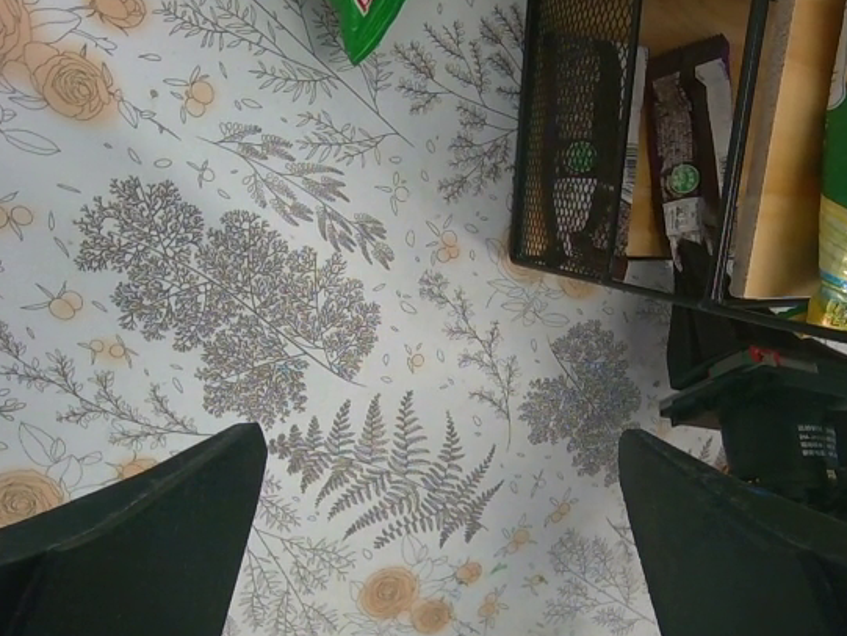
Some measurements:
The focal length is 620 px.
With respect to the gripper tips, the lateral displacement of the green-yellow candy bag at <360, 33> is 3.6 centimetres left.
In the pointing direction, the distance still to close between the jaws and the green-yellow candy bag at <360, 33> is 19.5 centimetres.
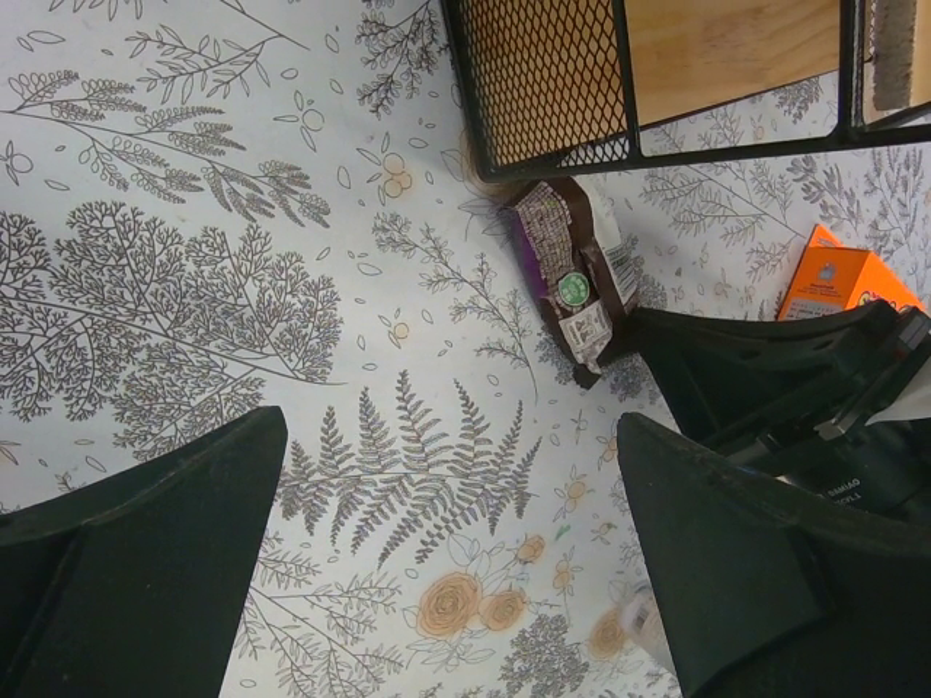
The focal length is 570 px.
With respect to the gripper tips, the lateral displacement of the orange box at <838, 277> is 25.5 centimetres right.
In the pointing direction, the distance still to close between the jaws and the orange box is 19.8 centimetres.
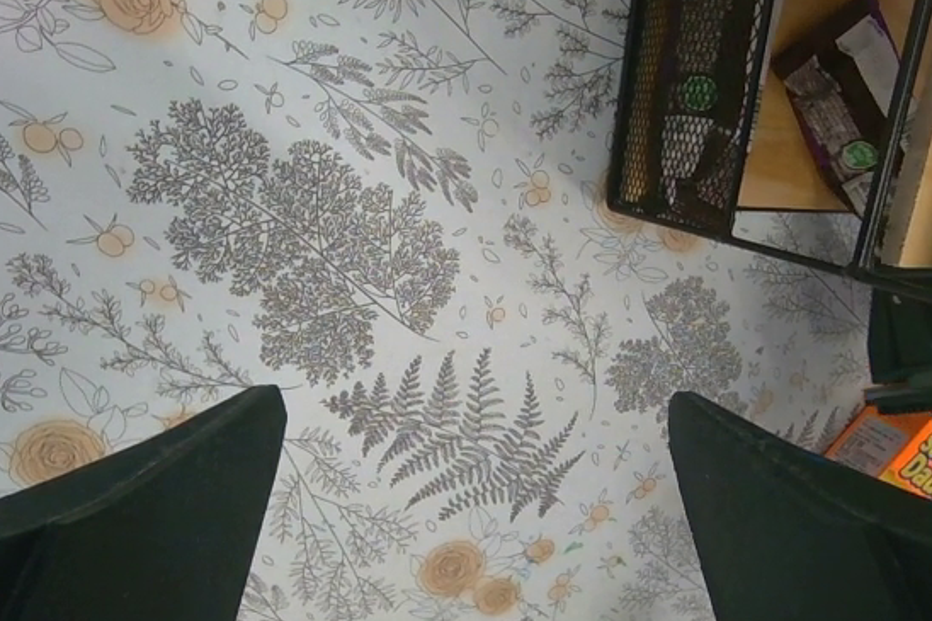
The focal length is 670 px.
With respect to the gripper tips, the lateral displacement of the orange box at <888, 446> is 27.1 centimetres right.
In the pointing direction, the distance still to close between the jaws and the orange box is 13.8 centimetres.
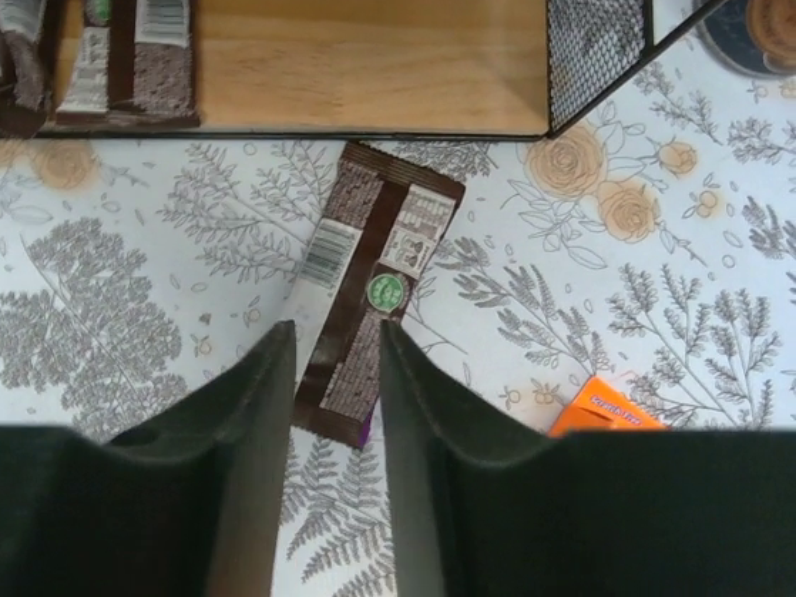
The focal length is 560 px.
With respect to the gripper tips, the lateral displacement of the orange box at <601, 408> is 12.7 centimetres right.
In the pointing direction, the distance still to close between the jaws and the orange box is 3.7 centimetres.
